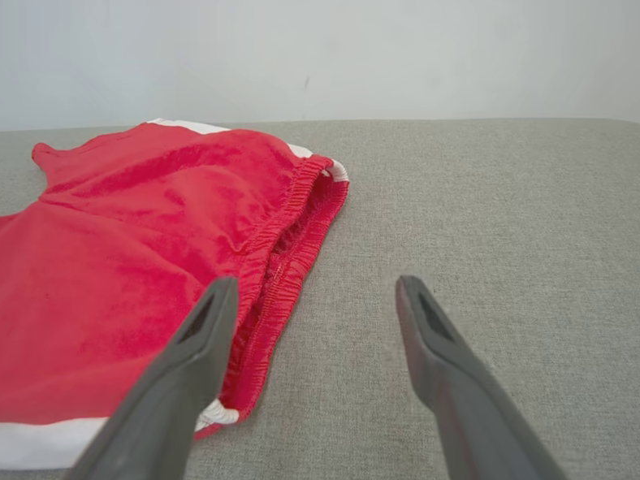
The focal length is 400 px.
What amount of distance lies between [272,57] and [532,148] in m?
0.36

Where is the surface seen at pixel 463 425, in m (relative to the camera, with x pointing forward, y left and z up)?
(0.068, -0.025, -0.032)

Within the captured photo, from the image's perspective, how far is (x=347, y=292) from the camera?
228mm

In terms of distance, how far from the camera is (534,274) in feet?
0.76

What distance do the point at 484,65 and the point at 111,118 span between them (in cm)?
56.0

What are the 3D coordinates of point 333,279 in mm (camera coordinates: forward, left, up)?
(236, -8, -24)

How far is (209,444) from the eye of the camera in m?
0.18

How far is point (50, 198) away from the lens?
30.2 centimetres

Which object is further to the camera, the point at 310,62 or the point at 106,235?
the point at 310,62

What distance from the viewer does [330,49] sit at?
0.54 m

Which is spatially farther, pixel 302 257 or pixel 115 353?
pixel 302 257

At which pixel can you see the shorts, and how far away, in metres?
(79, 296), 0.232 metres

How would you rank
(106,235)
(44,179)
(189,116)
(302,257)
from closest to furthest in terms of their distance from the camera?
(302,257), (106,235), (44,179), (189,116)

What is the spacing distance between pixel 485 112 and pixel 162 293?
50.9 cm

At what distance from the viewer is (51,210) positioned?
11.45 inches

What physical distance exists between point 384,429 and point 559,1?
1.768 ft

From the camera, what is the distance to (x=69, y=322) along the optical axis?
220 millimetres

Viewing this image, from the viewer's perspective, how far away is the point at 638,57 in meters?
0.49
